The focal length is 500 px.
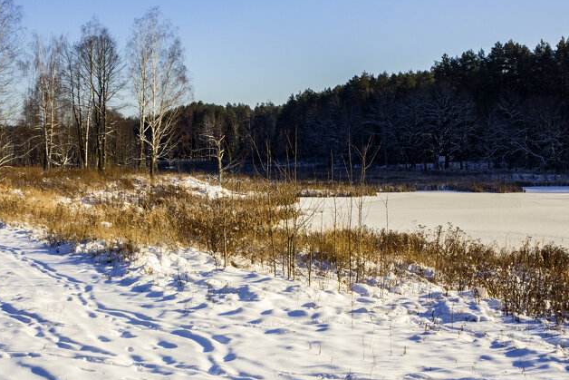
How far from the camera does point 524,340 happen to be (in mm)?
5168

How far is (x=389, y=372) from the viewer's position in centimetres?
409

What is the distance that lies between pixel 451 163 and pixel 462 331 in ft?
195

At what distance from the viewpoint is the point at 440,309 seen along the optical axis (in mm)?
6256

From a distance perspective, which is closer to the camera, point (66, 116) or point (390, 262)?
point (390, 262)

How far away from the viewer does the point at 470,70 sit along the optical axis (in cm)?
6306

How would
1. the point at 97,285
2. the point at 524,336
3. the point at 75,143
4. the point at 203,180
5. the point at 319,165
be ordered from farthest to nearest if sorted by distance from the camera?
the point at 319,165 → the point at 75,143 → the point at 203,180 → the point at 97,285 → the point at 524,336

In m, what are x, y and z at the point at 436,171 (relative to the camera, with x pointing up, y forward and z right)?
(1.68, 53.03, 15.28)

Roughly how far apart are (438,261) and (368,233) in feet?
8.61

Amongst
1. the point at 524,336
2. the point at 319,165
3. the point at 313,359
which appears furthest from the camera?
the point at 319,165

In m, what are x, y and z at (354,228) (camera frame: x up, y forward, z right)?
(-0.97, 12.32, 1.66)

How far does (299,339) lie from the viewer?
486 cm

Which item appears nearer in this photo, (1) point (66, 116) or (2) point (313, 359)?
(2) point (313, 359)

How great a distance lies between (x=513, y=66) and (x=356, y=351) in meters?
61.8

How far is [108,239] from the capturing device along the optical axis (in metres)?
9.16

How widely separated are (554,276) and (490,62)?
192 ft

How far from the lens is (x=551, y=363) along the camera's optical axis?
4461 mm

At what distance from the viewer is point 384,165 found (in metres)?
63.6

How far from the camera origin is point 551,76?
5517 centimetres

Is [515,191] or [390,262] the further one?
[515,191]

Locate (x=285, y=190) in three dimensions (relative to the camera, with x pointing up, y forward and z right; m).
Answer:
(-0.02, 9.21, 0.00)

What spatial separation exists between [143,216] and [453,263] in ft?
25.2

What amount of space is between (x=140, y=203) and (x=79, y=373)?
14.1 m
